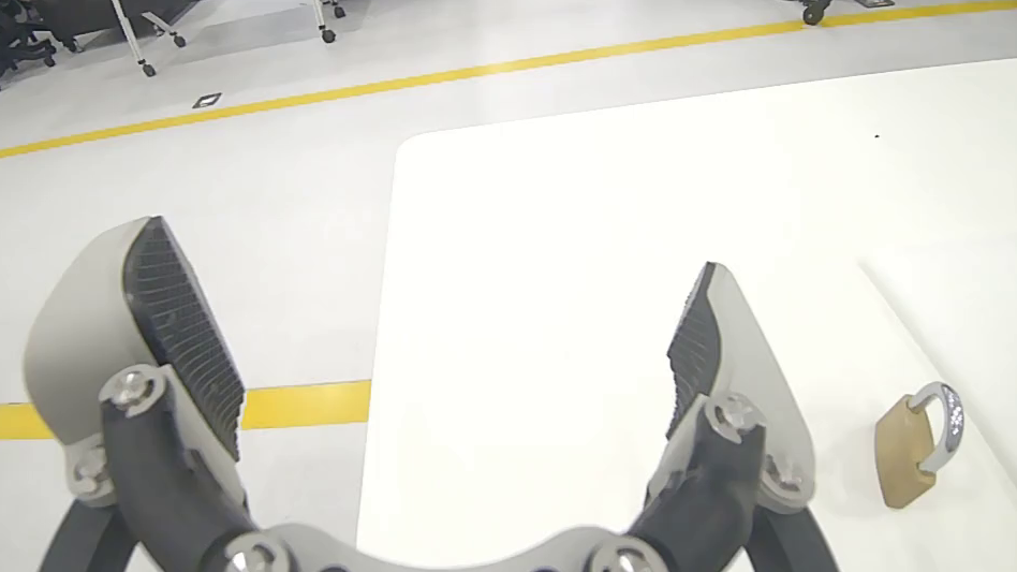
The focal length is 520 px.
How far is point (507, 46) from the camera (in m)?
2.259
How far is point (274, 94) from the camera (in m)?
2.368
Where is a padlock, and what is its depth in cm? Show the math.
Location: (911, 462)
Edge pixels: (879, 420), (945, 463)
Size in pixels = √((945 − 879)² + (463 − 420)²) = 79 px
Physical size ≈ 3.7 cm
Depth = focal length × physical size ÷ size in pixels = 520 × 3.7 ÷ 79 = 24.4 cm
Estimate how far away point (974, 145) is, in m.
0.387
